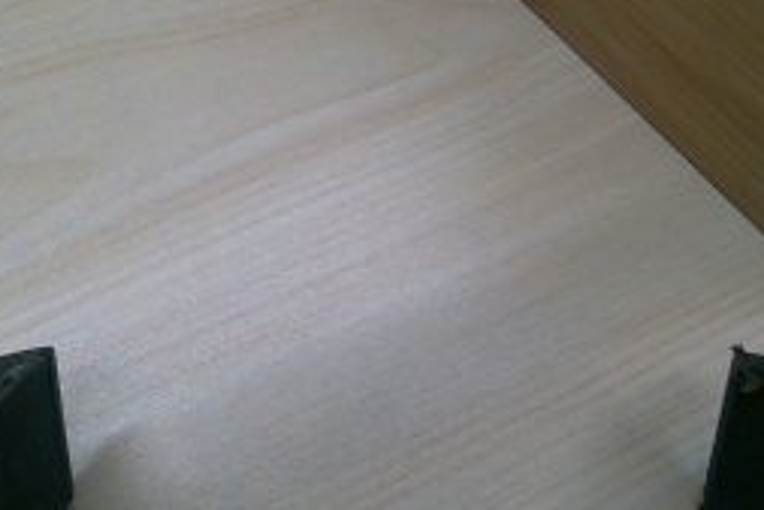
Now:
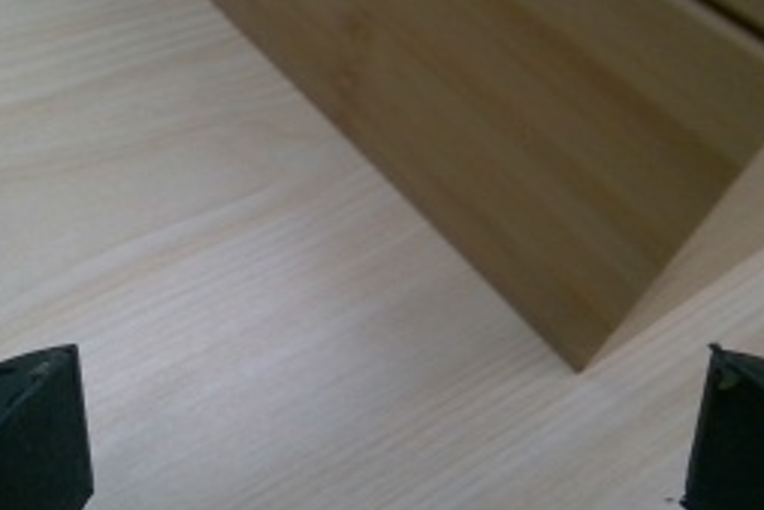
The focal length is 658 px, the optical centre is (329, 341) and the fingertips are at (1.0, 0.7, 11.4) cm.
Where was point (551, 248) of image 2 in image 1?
out of view
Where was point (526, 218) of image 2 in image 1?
out of view
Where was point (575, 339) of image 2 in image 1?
out of view
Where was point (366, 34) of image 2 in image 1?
out of view
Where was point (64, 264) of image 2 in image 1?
[193, 150]
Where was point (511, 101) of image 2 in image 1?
out of view
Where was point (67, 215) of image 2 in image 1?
[196, 94]
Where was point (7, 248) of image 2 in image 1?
[127, 131]
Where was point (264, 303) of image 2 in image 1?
[436, 205]
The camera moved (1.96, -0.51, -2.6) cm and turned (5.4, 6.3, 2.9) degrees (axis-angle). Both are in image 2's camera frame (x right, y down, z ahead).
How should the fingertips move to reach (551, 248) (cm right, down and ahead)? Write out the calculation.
Match in image 1: out of view, so can't triangulate
Depth by eye ≈ 13.2 cm
Right of the camera = (x − centre x) × depth ÷ focal length = (551 − 329) × 13.2 ÷ 658 = 4.5 cm
Down from the camera = (y − centre y) × depth ÷ focal length = (248 − 341) × 13.2 ÷ 658 = -1.9 cm
From the fingertips = (right, down, depth) − fingertips = (4.5, -1.9, 13.2) − (1.0, 0.7, 11.4) = (3.5, -2.6, 1.8) cm
Between the fingers? no
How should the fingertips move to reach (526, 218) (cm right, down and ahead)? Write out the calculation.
Match in image 1: out of view, so can't triangulate
Depth by eye ≈ 13.5 cm
Right of the camera = (x − centre x) × depth ÷ focal length = (526 − 329) × 13.5 ÷ 658 = 4.0 cm
Down from the camera = (y − centre y) × depth ÷ focal length = (218 − 341) × 13.5 ÷ 658 = -2.5 cm
From the fingertips = (right, down, depth) − fingertips = (4.0, -2.5, 13.5) − (1.0, 0.7, 11.4) = (3.0, -3.2, 2.1) cm
Between the fingers? no
